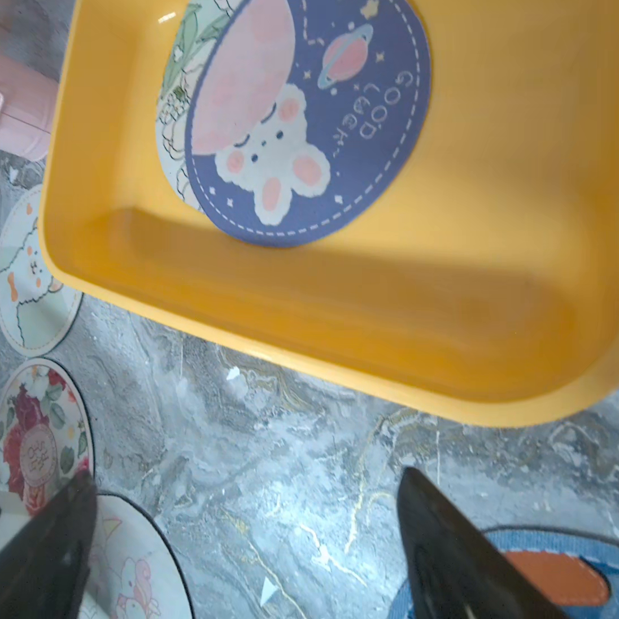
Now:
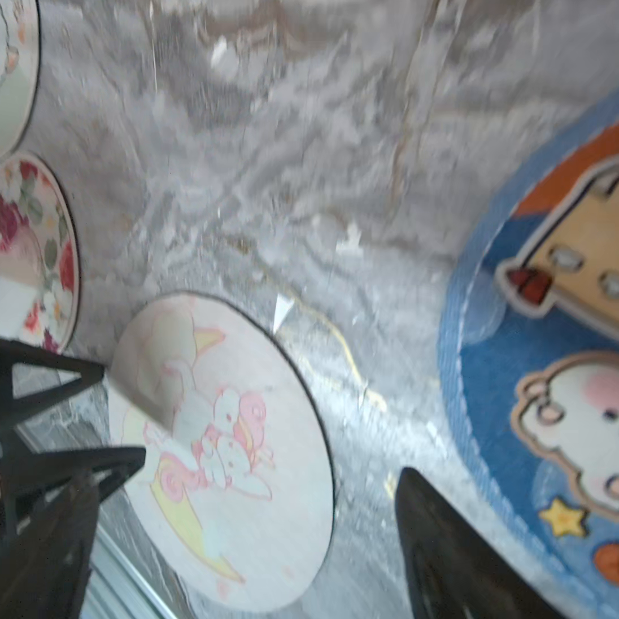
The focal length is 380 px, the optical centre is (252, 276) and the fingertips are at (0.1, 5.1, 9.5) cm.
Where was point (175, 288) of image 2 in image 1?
[181, 536]
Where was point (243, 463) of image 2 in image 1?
out of view
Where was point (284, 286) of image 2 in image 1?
[271, 571]
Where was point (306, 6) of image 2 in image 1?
[298, 379]
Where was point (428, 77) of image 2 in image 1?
[376, 467]
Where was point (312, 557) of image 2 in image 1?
out of view
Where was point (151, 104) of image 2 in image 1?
[176, 383]
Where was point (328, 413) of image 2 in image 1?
out of view
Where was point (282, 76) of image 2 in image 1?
[279, 416]
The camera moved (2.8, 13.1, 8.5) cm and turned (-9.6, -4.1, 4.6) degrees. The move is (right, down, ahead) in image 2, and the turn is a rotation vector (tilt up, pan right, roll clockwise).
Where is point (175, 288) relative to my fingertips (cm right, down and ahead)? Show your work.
Same point in image 1: (181, 536)
Lens distortion: small, but non-square pixels can throw off triangulation
Depth by eye ≈ 23.8 cm
Right of the camera = (x − centre x) × depth ÷ focal length = (175 − 252) × 23.8 ÷ 380 = -4.8 cm
Down from the camera = (y − centre y) × depth ÷ focal length = (288 − 276) × 23.8 ÷ 380 = 0.8 cm
From the fingertips = (right, down, depth) − fingertips = (-4.8, 0.8, 23.8) − (0.1, 5.1, 9.5) = (-4.9, -4.3, 14.3) cm
Is that point where the fingertips would close? no
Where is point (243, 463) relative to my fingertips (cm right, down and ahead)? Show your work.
Same point in image 1: out of view, so can't triangulate
Depth by eye ≈ 21.8 cm
Right of the camera ≈ -0.5 cm
Down from the camera ≈ 10.0 cm
From the fingertips = (right, down, depth) − fingertips = (-0.5, 10.0, 21.8) − (0.1, 5.1, 9.5) = (-0.6, 4.9, 12.3) cm
Is that point where the fingertips would close? no
